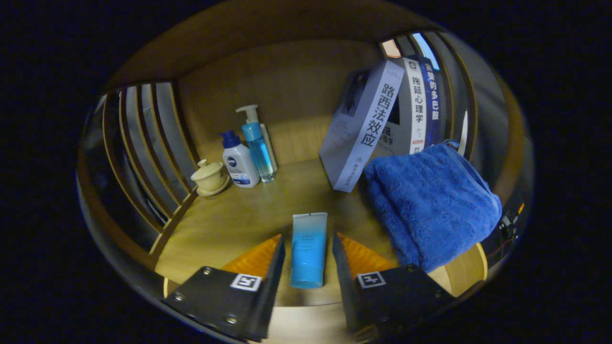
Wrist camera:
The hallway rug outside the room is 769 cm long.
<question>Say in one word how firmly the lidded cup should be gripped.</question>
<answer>Gently</answer>
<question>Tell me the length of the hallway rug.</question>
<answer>The hallway rug is 769 cm long.</answer>
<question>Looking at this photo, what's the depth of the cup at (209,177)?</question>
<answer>278mm.</answer>
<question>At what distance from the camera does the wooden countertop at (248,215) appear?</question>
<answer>241mm.</answer>
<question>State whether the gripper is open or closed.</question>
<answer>The gripper is open.</answer>
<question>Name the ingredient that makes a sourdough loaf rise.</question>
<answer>A sourdough starter</answer>
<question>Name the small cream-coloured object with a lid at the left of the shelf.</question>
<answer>It is a small lidded cup sitting on a saucer.</answer>
